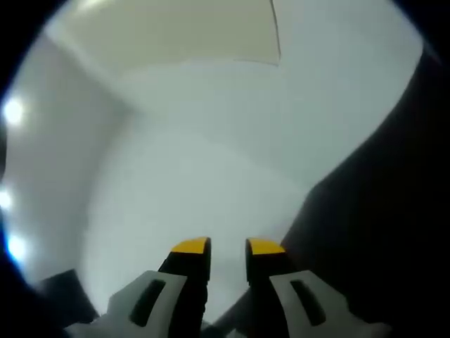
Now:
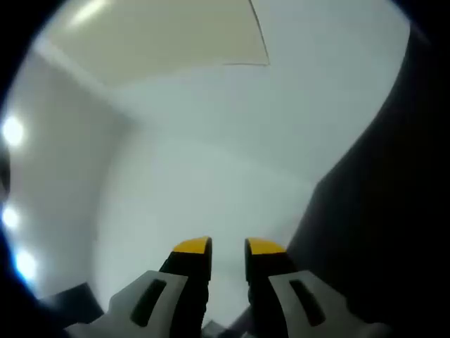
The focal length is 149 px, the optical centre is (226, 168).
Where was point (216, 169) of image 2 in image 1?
[212, 164]
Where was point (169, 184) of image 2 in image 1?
[163, 177]
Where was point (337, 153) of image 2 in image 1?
[337, 158]
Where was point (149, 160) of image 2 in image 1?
[145, 151]
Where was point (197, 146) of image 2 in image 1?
[195, 139]
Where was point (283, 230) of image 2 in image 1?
[276, 230]
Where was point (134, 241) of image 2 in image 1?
[125, 232]
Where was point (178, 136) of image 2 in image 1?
[176, 129]
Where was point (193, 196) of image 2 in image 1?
[187, 190]
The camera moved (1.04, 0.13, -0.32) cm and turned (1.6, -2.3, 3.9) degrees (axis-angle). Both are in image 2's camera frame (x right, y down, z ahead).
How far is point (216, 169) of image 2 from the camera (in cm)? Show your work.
Match in image 1: (212, 164)
Lens distortion: small
Without the rotation = (212, 164) rotated by (-1.6, 2.3, -3.9) degrees = (218, 169)
Parallax in x = 218 - 216 = 2 px, too small to triangulate
Depth: about 73.2 cm
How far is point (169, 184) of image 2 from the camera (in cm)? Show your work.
Match in image 1: (163, 177)
Lens distortion: too large to triangulate
Depth: about 82.3 cm
